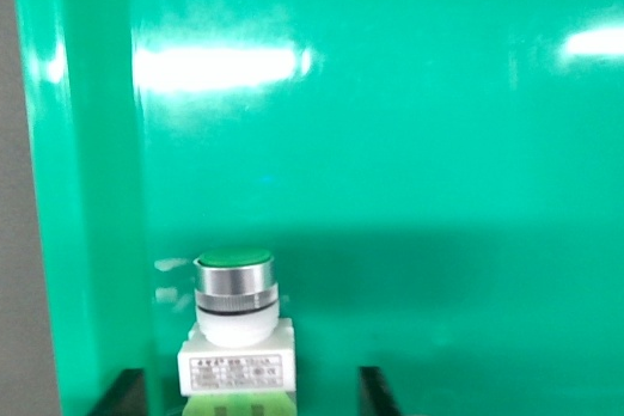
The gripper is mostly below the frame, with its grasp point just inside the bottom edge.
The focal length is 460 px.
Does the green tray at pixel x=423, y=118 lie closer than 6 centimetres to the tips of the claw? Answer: No
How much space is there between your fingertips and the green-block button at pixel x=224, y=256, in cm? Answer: About 5.5 centimetres
